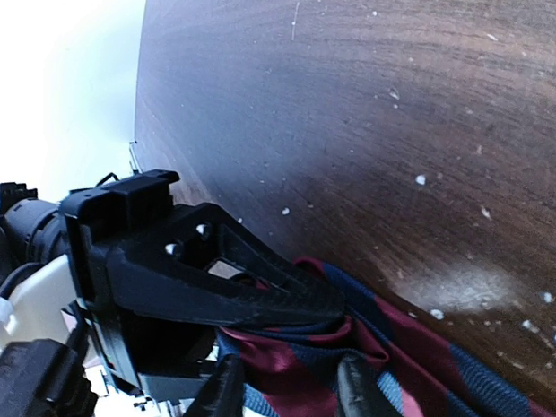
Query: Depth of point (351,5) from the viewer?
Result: ~9.1cm
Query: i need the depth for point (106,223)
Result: ~10.3cm
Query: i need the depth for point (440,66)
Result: ~7.0cm
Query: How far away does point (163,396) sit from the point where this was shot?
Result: ~10.7cm
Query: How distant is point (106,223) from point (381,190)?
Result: ~10.0cm
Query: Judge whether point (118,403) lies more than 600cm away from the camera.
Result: no
